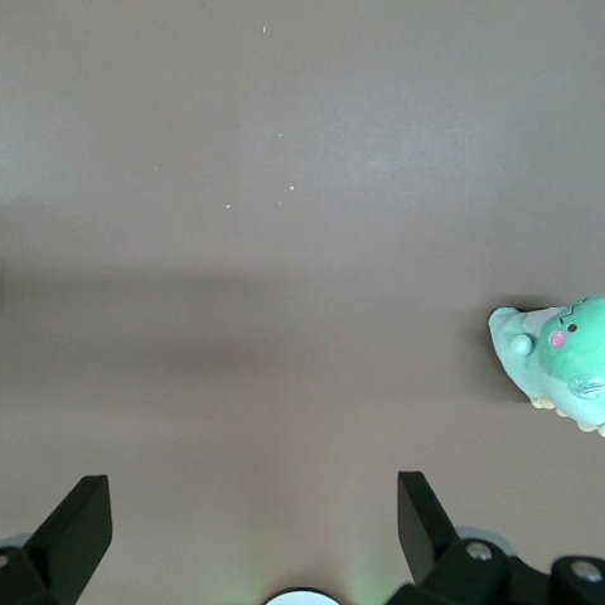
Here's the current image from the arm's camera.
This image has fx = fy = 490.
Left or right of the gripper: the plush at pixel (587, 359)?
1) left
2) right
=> 2)
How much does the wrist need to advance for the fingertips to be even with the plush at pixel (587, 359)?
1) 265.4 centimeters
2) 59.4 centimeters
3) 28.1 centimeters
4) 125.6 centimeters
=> 3)
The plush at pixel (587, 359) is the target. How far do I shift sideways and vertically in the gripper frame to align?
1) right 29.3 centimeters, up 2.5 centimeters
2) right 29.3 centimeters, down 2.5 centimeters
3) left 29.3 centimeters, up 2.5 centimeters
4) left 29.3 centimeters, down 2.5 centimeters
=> 2)
